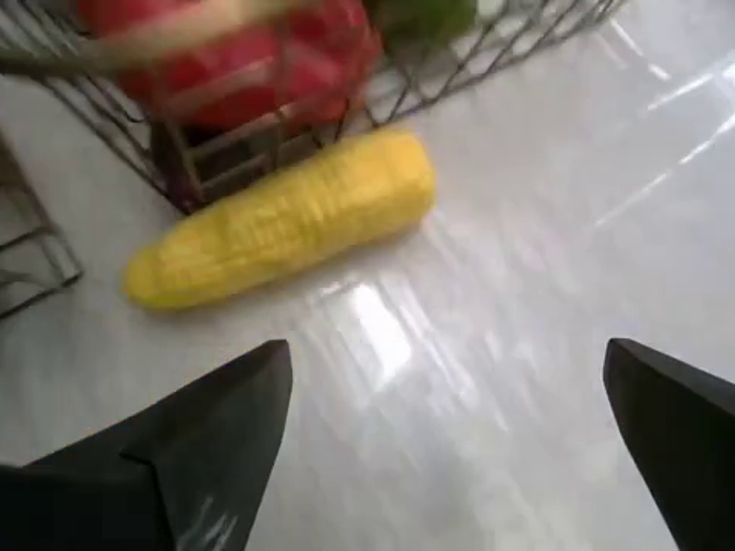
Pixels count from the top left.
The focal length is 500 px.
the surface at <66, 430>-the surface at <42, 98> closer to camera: The surface at <66, 430>
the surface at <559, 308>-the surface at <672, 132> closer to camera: The surface at <559, 308>
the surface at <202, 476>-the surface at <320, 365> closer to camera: The surface at <202, 476>
